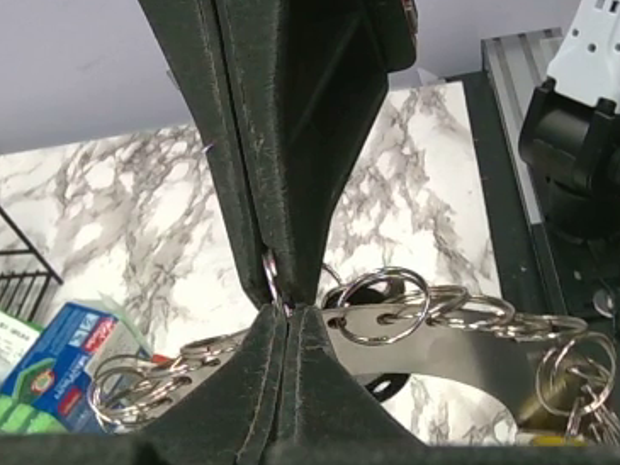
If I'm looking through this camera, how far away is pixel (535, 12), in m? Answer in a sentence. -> The z-distance from the camera to pixel (535, 12) is 0.767 metres.
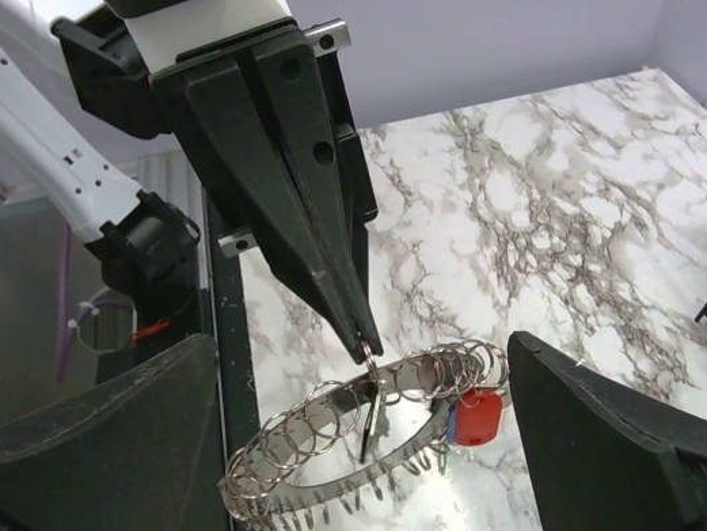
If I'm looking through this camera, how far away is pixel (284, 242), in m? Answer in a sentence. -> The z-distance from the camera to pixel (284, 242) is 0.208 metres.
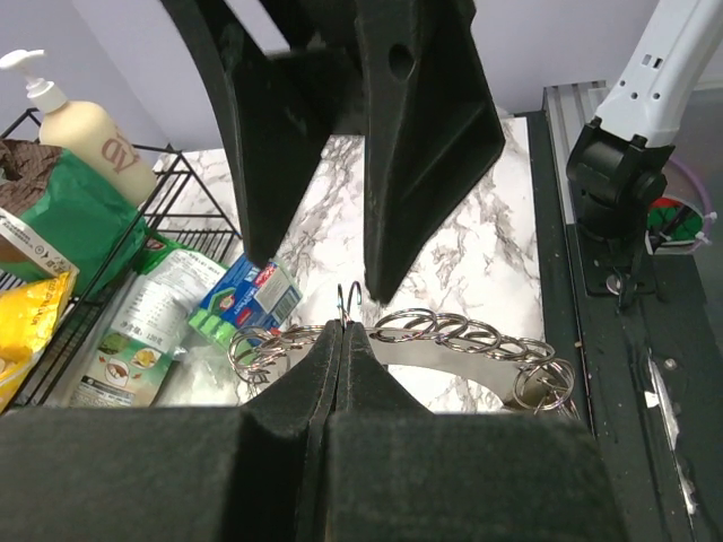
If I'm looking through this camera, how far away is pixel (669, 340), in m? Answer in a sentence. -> The z-distance from the camera to pixel (669, 340) is 0.446 metres.
